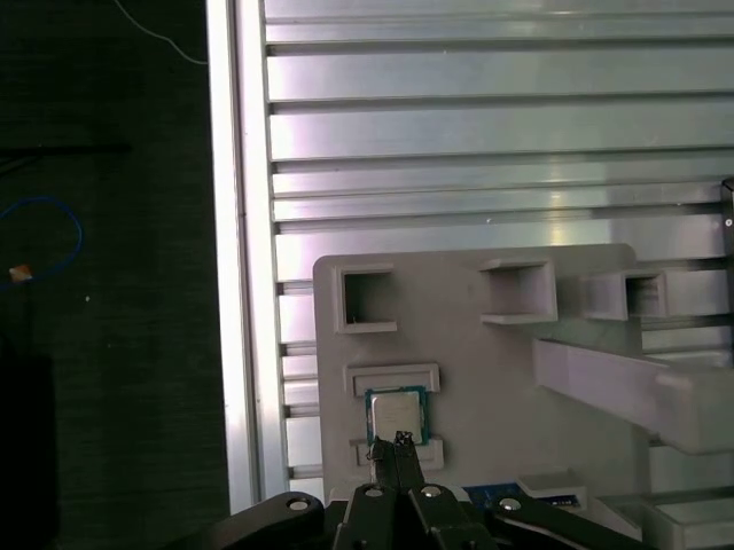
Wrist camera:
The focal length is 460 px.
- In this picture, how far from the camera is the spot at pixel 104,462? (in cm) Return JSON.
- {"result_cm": 109.4}
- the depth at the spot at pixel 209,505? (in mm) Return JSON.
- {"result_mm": 1105}
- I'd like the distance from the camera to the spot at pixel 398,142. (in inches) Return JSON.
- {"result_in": 12.0}
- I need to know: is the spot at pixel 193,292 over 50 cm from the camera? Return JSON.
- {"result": true}
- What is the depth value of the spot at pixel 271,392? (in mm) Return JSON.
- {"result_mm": 294}
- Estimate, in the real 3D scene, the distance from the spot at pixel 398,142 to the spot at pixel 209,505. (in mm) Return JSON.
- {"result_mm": 1107}
